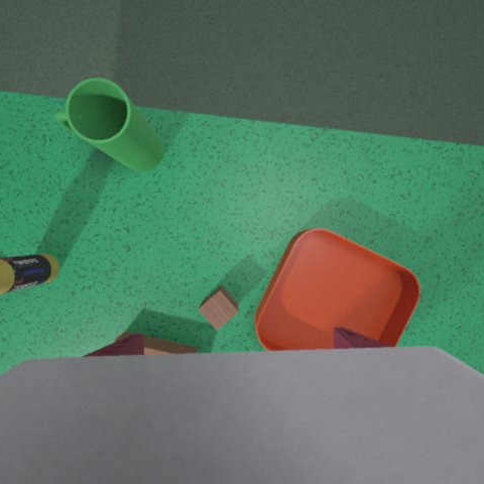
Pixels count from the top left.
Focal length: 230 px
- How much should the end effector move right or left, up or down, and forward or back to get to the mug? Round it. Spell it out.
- left seventeen centimetres, up twenty centimetres, forward nineteen centimetres
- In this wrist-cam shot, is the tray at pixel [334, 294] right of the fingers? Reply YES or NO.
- YES
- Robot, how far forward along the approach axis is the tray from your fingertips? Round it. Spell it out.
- twenty-four centimetres
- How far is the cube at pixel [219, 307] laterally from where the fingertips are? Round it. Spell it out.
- left three centimetres
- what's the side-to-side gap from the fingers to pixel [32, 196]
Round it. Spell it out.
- left thirty-one centimetres
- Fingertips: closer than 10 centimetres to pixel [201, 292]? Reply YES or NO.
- NO
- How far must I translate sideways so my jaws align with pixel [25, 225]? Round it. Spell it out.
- left thirty-three centimetres
